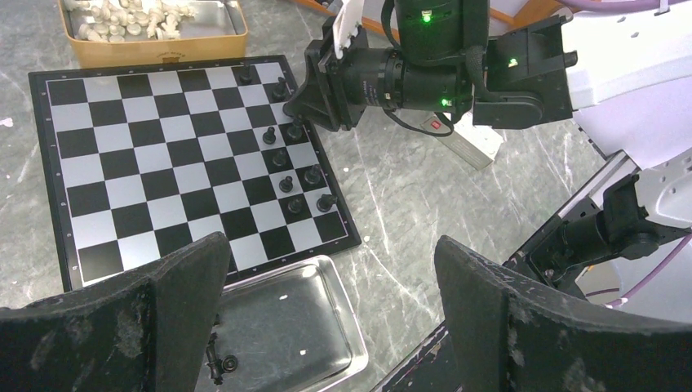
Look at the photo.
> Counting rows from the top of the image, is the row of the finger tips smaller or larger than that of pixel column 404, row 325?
The row number is smaller for the finger tips.
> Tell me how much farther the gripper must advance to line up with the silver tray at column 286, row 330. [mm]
The silver tray at column 286, row 330 is 42 millimetres ahead.
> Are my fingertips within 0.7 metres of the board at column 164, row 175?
yes
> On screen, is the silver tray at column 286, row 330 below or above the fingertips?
In the camera image, the silver tray at column 286, row 330 is below the fingertips.
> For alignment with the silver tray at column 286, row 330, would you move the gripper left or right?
My answer: left.
